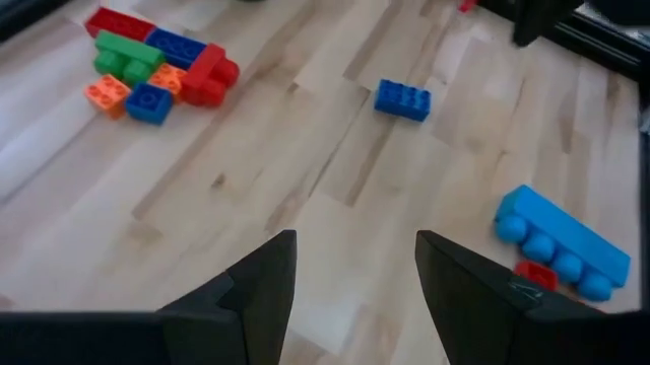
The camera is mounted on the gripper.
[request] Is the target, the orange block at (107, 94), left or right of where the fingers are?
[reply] left
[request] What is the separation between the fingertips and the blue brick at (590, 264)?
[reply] 329 millimeters
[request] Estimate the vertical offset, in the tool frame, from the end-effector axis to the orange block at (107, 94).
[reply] up 31 millimeters
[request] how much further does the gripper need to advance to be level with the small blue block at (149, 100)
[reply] 238 millimeters
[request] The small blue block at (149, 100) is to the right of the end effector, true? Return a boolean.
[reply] false
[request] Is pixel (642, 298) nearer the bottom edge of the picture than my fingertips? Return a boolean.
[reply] true
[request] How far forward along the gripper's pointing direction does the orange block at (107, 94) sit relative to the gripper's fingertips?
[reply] 228 millimeters
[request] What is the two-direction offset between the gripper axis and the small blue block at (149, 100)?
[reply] left 189 millimeters and up 24 millimeters
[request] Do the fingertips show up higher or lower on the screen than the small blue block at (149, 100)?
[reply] lower
